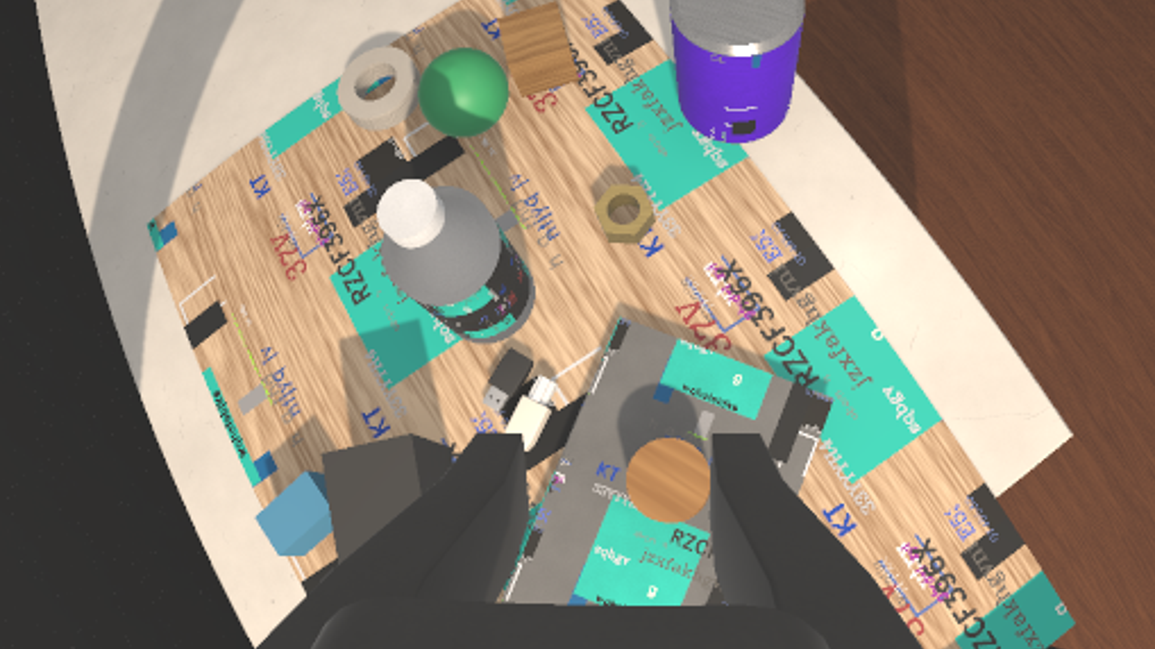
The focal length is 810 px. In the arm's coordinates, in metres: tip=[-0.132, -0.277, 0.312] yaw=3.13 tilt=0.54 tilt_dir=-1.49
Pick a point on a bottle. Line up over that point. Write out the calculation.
Bottle: at (454, 259)
Where the gripper would land: (678, 512)
Gap right in the image ~ -0.103 m
Gap up in the image ~ 0.118 m
Image right, in the arm's axes = (cos(yaw), sin(yaw)) = (cos(3.13), sin(3.13)) = (-1.000, 0.012)
Image up, in the arm's axes = (-sin(yaw), cos(yaw)) = (-0.012, -1.000)
Move = gap right * image right + gap up * image up = -0.103 * (-1.000, 0.012) + 0.118 * (-0.012, -1.000) = (0.102, -0.119) m
New position = tip + move = (-0.132, -0.277) + (0.102, -0.119) = (-0.030, -0.396) m
Distance to move = sqrt(0.102**2 + (-0.119)**2) = 0.157 m
Lined up already (within 0.02 m)? 0.157 >= 0.02, so no
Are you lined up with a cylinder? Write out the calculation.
Cylinder: at (668, 479)
Where the gripper would land: (678, 512)
Gap right in the image ~ -0.005 m
Gap up in the image ~ 0.017 m
Image right, in the arm's axes = (cos(yaw), sin(yaw)) = (cos(3.13), sin(3.13)) = (-1.000, 0.012)
Image up, in the arm's axes = (-sin(yaw), cos(yaw)) = (-0.012, -1.000)
Move = gap right * image right + gap up * image up = -0.005 * (-1.000, 0.012) + 0.017 * (-0.012, -1.000) = (0.005, -0.017) m
New position = tip + move = (-0.132, -0.277) + (0.005, -0.017) = (-0.127, -0.294) m
Distance to move = sqrt(0.005**2 + (-0.017)**2) = 0.018 m
Lined up (within 0.02 m)? 0.018 < 0.02, so yes
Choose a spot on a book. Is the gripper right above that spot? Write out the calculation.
Book: at (616, 418)
Where the gripper would land: (678, 512)
Gap right in the image ~ -0.037 m
Gap up in the image ~ 0.055 m
Image right, in the arm's axes = (cos(yaw), sin(yaw)) = (cos(3.13), sin(3.13)) = (-1.000, 0.012)
Image up, in the arm's axes = (-sin(yaw), cos(yaw)) = (-0.012, -1.000)
Move = gap right * image right + gap up * image up = -0.037 * (-1.000, 0.012) + 0.055 * (-0.012, -1.000) = (0.036, -0.055) m
New position = tip + move = (-0.132, -0.277) + (0.036, -0.055) = (-0.096, -0.332) m
Distance to move = sqrt(0.036**2 + (-0.055)**2) = 0.066 m
Lined up (within 0.02 m)? 0.066 >= 0.02, so no
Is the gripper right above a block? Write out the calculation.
Block: at (377, 484)
Where the gripper would land: (678, 512)
Gap right in the image ~ -0.158 m
Gap up in the image ~ 0.012 m
Image right, in the arm's axes = (cos(yaw), sin(yaw)) = (cos(3.13), sin(3.13)) = (-1.000, 0.012)
Image up, in the arm's axes = (-sin(yaw), cos(yaw)) = (-0.012, -1.000)
Move = gap right * image right + gap up * image up = -0.158 * (-1.000, 0.012) + 0.012 * (-0.012, -1.000) = (0.158, -0.014) m
New position = tip + move = (-0.132, -0.277) + (0.158, -0.014) = (0.026, -0.291) m
Distance to move = sqrt(0.158**2 + (-0.014)**2) = 0.159 m
Lined up (within 0.02 m)? 0.159 >= 0.02, so no
